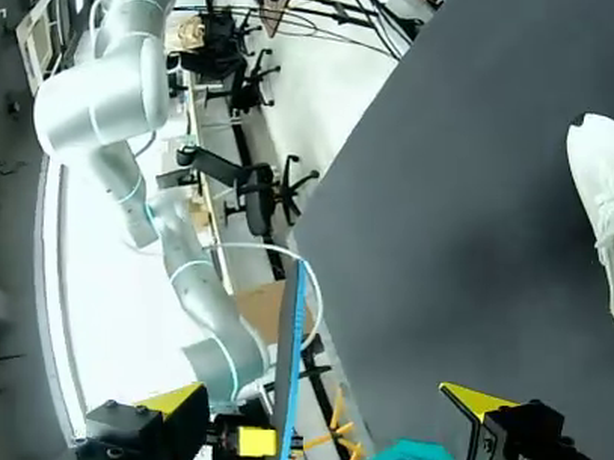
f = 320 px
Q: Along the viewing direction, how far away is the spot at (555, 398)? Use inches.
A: approx. 11.3 inches
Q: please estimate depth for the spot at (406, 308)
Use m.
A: approx. 0.578 meters
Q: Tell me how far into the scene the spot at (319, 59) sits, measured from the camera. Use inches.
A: approx. 86.1 inches
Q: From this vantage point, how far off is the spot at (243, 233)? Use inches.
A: approx. 133.6 inches
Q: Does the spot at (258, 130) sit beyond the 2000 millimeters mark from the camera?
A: yep
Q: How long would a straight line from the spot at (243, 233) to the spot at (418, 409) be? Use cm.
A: approx. 299.1 centimeters
